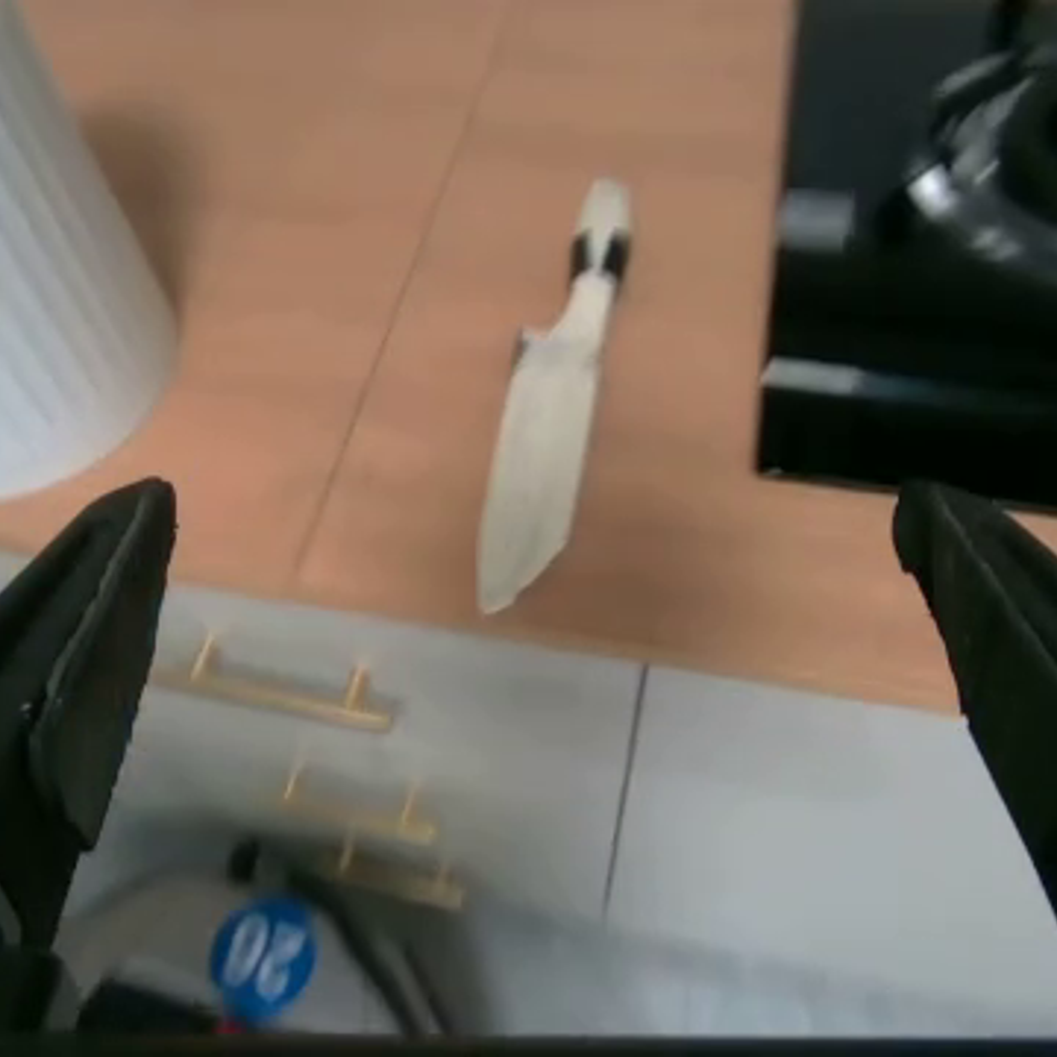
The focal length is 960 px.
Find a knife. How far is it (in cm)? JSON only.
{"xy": [550, 441], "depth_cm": 40.0}
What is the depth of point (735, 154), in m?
0.497
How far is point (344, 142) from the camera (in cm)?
53.2
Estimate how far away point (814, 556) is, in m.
0.379
